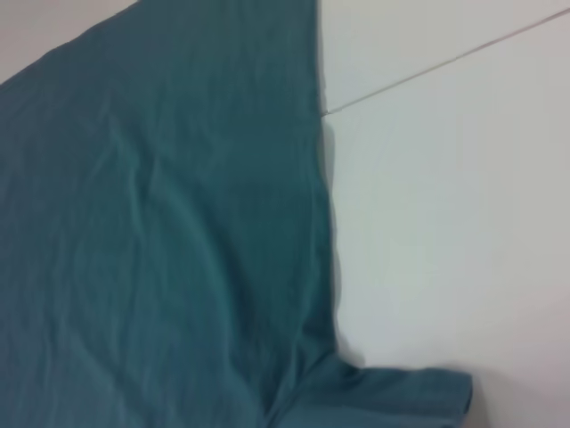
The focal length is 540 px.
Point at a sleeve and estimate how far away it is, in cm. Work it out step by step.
Position in the image: (341, 396)
Edges: (296, 392), (471, 392)
Size in pixels = 471 − 296 = 175 px
Physical size ≈ 9.5 cm
Distance = focal length × physical size / size in pixels = 540 × 9.5 / 175 = 29.3 cm
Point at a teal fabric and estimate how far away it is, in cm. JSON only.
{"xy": [165, 227], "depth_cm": 42.0}
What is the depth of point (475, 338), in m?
0.266
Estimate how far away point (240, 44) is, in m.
0.476
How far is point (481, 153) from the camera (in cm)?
30.9
